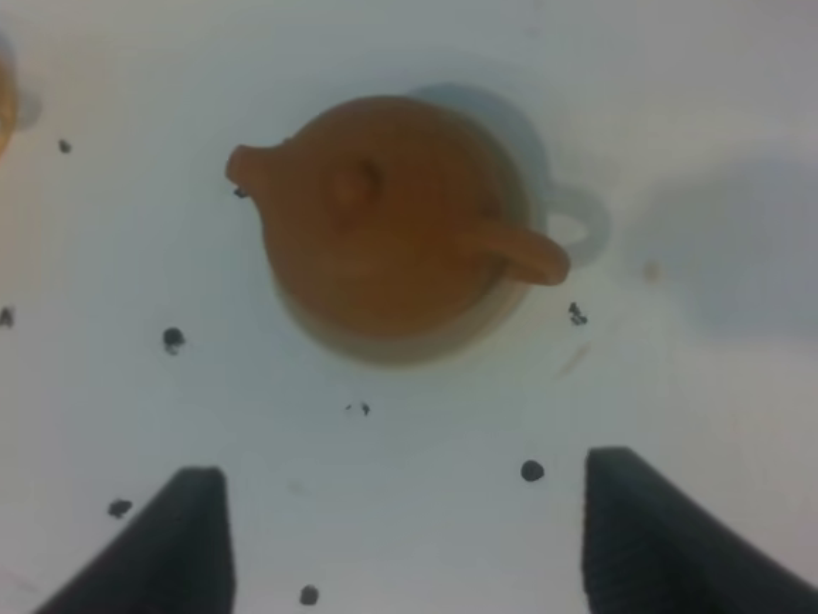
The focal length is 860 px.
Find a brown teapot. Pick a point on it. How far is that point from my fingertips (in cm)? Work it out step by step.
Where the fingertips would meet: at (385, 491), depth ≈ 12.0 cm
Brown teapot: at (387, 237), depth ≈ 27.6 cm
Ahead = object depth - fingertip depth = 27.6 - 12.0 = 15.6 cm
Right of the fingertips ≈ 0.4 cm
Down from the fingertips ≈ -4.2 cm
Straight-line distance = sqrt(ahead^2 + right^2 + down^2) = sqrt(15.6^2 + 0.4^2 + (-4.2)^2) = 16.2 cm
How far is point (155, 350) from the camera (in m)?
0.365
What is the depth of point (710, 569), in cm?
8.5
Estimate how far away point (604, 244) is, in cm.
32.7
